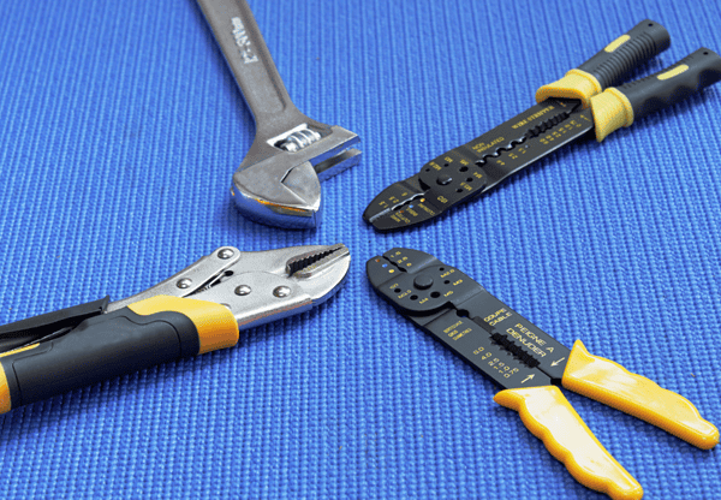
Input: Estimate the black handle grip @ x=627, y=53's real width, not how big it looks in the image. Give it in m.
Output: 0.017 metres
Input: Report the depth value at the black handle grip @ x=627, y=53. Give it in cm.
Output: 53.2 centimetres
